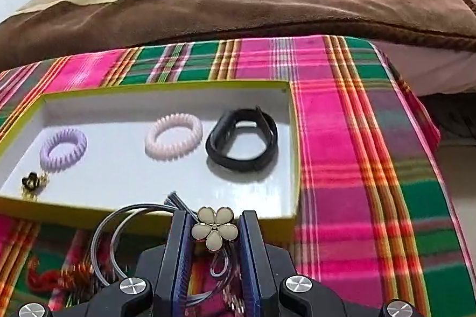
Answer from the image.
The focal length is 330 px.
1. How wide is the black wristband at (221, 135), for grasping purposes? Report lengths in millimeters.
Close to 57 millimeters.
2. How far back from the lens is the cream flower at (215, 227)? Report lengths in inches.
That's 4.6 inches.
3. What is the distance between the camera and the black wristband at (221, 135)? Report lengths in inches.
Approximately 10.7 inches.
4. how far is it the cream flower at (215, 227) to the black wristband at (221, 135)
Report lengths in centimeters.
It comes to 15.9 centimeters.
